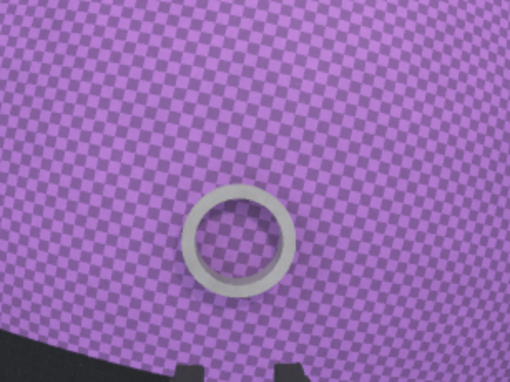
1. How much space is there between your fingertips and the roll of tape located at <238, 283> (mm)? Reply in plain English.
The roll of tape located at <238, 283> sits 235 millimetres from the gripper's fingertips.
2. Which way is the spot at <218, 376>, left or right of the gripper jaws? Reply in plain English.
To grasp the spot at <218, 376>, the jaws have to slide left.
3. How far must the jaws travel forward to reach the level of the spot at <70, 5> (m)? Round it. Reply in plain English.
The approach depth from the fingertips to the spot at <70, 5> is about 0.25 metres.
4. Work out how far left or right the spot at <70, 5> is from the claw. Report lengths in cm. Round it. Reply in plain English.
With respect to the gripper tips, the lateral displacement of the spot at <70, 5> is 15 centimetres left.
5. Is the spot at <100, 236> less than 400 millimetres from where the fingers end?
yes
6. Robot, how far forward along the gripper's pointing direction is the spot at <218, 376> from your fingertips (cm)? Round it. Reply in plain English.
The approach depth from the fingertips to the spot at <218, 376> is about 25 centimetres.
